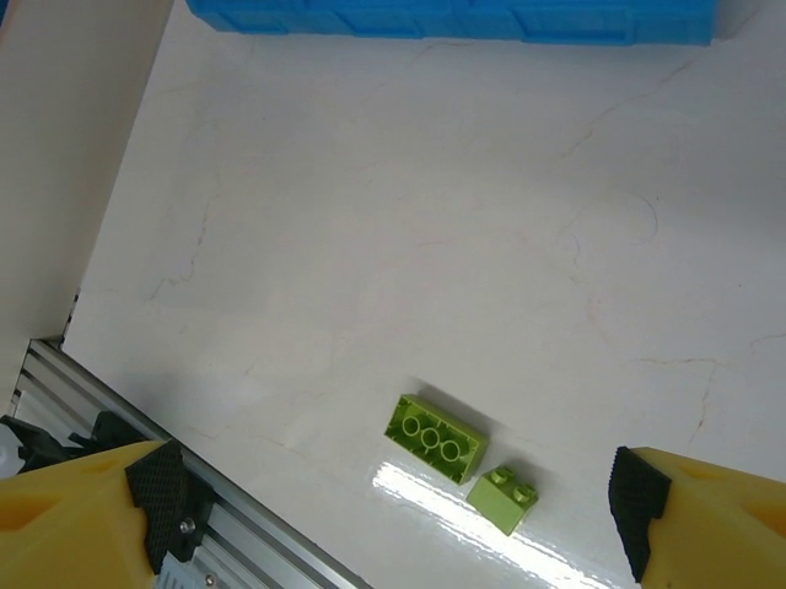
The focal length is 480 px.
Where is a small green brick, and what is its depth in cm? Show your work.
Position in the image: (498, 496)
Edge pixels: (486, 516), (516, 479)
Apparent size = √((516 − 486)² + (516 − 479)²) = 48 px
True size ≈ 3.0 cm
Distance from the camera = focal length × true size / apparent size = 480 × 3.0 / 48 = 30.0 cm
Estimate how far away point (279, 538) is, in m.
0.395
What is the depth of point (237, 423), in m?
0.437
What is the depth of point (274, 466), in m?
0.408
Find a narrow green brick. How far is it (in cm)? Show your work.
Position in the image: (421, 428)
Edge pixels: (393, 414), (477, 463)
Apparent size = √((477 − 393)² + (463 − 414)²) = 97 px
True size ≈ 6.5 cm
Distance from the camera = focal length × true size / apparent size = 480 × 6.5 / 97 = 32.2 cm
